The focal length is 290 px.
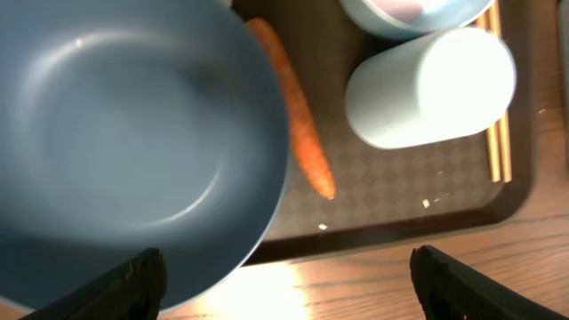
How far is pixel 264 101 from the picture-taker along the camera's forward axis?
18.5 centimetres

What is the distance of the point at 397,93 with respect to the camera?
16.0 cm

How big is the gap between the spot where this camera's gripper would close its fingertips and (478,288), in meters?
0.054

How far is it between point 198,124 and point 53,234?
0.117 m

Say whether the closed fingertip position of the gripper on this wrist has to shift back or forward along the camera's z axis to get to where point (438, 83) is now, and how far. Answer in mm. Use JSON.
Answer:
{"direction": "forward", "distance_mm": 47}

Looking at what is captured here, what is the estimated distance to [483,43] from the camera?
14.2cm

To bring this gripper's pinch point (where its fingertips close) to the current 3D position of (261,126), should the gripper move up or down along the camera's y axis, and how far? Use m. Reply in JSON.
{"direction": "up", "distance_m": 0.056}

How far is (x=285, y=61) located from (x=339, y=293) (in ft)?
0.607

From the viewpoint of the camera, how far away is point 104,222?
0.200 metres

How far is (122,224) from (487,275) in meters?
0.305

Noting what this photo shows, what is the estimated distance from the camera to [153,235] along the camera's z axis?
20.6cm

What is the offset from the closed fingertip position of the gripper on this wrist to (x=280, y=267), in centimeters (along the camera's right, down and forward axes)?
(-0.4, 5.0, 13.0)

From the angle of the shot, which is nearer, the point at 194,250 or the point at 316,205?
the point at 194,250

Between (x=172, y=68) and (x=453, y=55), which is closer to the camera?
(x=453, y=55)

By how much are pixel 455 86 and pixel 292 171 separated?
0.395 ft

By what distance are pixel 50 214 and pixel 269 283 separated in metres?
0.160

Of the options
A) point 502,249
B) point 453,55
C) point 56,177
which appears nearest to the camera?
point 453,55

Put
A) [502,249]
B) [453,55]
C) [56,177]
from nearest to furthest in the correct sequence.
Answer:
[453,55] < [56,177] < [502,249]

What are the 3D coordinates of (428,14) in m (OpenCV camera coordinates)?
(0.113, -0.117, 0.228)

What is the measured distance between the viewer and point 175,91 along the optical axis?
0.202 metres

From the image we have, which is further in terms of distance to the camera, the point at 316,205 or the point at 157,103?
the point at 316,205

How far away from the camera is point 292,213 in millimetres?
223

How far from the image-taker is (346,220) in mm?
230

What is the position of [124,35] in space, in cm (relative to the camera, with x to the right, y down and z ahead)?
(-10.8, -8.3, 18.9)

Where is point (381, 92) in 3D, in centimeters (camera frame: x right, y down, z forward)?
(5.8, -4.2, 17.5)

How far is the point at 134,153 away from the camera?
201 mm

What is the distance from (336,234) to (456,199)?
0.109 meters
